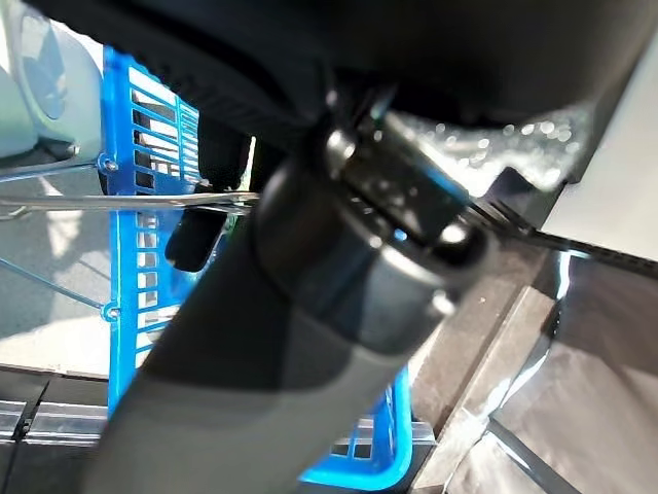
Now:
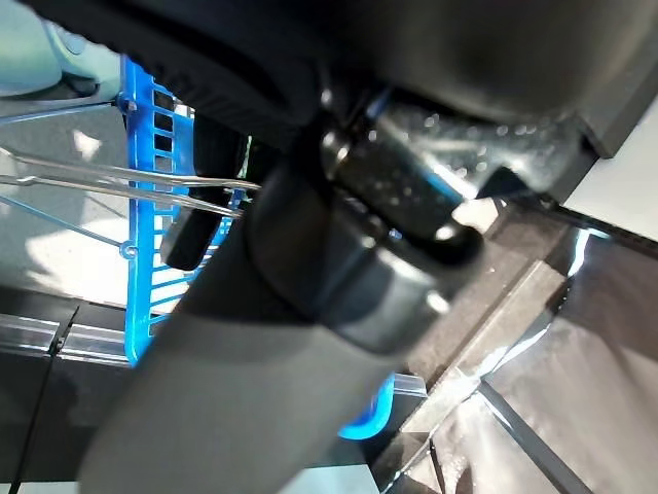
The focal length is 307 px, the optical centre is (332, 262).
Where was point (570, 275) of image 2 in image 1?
[559, 298]
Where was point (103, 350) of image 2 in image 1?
[77, 429]
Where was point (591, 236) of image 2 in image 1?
[572, 257]
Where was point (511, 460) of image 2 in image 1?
out of view
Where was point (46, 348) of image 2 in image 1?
[10, 433]
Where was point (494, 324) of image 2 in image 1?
[493, 356]
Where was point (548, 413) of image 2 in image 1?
[565, 447]
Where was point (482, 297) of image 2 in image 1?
[478, 329]
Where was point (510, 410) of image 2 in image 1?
[524, 448]
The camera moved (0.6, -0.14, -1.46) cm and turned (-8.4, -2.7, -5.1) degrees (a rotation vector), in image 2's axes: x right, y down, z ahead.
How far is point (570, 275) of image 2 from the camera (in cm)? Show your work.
Match in image 1: (559, 298)
Lens distortion: small
Corrected for the turn = (559, 298) rotated by (8.4, 2.7, 5.1) degrees = (577, 275)
Shift in x = 577 - 570 = 7 px, too small to triangulate
Estimated depth: about 80.1 cm
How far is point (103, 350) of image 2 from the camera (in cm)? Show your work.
Match in image 1: (77, 429)
Lens distortion: small
Corrected for the turn = (77, 429) rotated by (8.4, 2.7, 5.1) degrees = (104, 350)
Shift in x = 104 - 103 = 1 px, too small to triangulate
Estimated depth: about 45.5 cm
